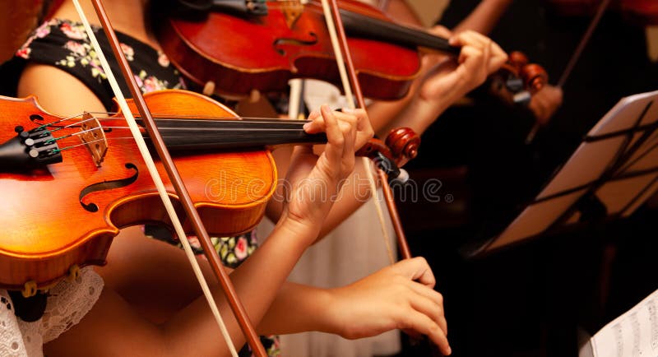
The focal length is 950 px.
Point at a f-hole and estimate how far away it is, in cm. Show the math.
Pixel: (107, 187)
Endpoints: (80, 203), (137, 169)
Size in pixels = √((137 − 80)² + (203 − 169)²) = 66 px
Actual size ≈ 5.8 cm
Depth = focal length × actual size / size in pixels = 950 × 5.8 / 66 = 83.5 cm
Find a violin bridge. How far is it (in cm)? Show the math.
Pixel: (94, 138)
Endpoints: (85, 113), (99, 166)
Size in pixels = √((99 − 85)² + (166 − 113)²) = 55 px
Actual size ≈ 4.9 cm
Depth = focal length × actual size / size in pixels = 950 × 4.9 / 55 = 84.6 cm
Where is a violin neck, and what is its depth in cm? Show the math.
Pixel: (234, 134)
Endpoints: (161, 132), (326, 136)
Size in pixels = √((326 − 161)² + (136 − 132)²) = 165 px
Actual size ≈ 16.1 cm
Depth = focal length × actual size / size in pixels = 950 × 16.1 / 165 = 92.7 cm
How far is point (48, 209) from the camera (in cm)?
78.7
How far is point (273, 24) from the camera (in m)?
1.232
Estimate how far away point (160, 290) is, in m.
0.974
